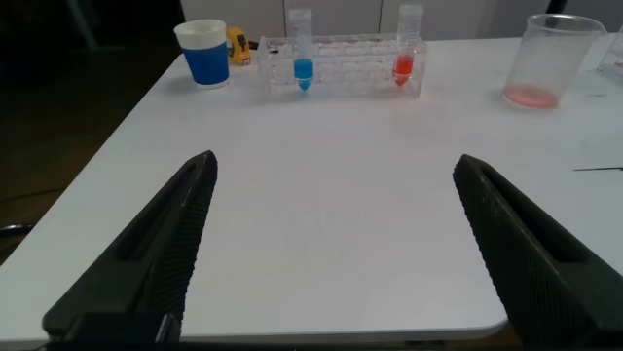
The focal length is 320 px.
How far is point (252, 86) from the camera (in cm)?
51.8
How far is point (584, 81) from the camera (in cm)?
48.4
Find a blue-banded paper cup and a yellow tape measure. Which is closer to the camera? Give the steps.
Blue-banded paper cup: at (200, 33), depth ≈ 45.5 cm
Yellow tape measure: at (238, 53), depth ≈ 58.1 cm
Compare the depths: 45.5 < 58.1
Closer: blue-banded paper cup
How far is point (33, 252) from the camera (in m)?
0.276
